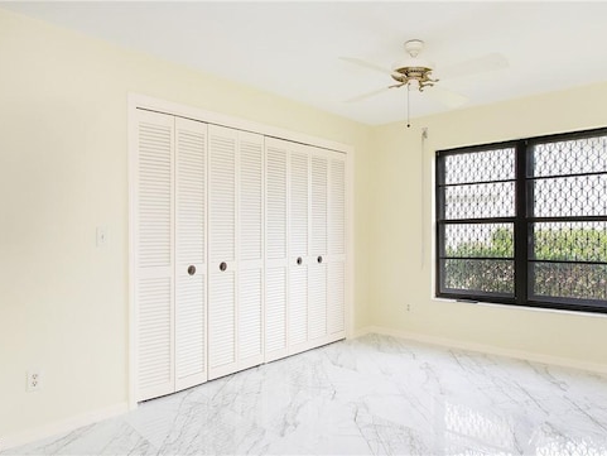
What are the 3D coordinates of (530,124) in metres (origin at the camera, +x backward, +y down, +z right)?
(-4.02, -0.96, 2.11)

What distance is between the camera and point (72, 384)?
9.24 ft

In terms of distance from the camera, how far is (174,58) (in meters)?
3.26

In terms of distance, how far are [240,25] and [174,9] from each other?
385 millimetres

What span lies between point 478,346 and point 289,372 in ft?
6.32

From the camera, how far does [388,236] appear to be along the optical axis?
5.06 m

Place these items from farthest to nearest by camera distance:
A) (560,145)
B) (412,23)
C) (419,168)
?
(419,168) → (560,145) → (412,23)

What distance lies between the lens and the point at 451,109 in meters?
4.47

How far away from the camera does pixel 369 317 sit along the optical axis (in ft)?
17.1

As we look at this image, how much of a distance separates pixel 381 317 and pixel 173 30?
366 cm

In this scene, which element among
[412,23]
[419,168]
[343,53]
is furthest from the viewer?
[419,168]

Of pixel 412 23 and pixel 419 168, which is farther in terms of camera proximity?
pixel 419 168

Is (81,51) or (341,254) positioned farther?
(341,254)

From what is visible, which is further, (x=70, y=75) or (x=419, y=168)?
(x=419, y=168)

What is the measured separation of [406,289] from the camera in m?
4.89

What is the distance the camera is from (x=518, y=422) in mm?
2719

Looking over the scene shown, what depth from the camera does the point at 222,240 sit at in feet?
12.0

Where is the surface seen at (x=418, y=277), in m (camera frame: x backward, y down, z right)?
(-4.80, 0.54, 1.26)

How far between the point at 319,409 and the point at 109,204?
1.94 metres

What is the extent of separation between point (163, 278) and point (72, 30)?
169cm

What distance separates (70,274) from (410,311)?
11.1 ft

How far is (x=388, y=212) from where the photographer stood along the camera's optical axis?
5062mm

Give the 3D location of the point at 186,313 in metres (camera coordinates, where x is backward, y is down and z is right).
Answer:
(-3.41, 0.65, -0.88)
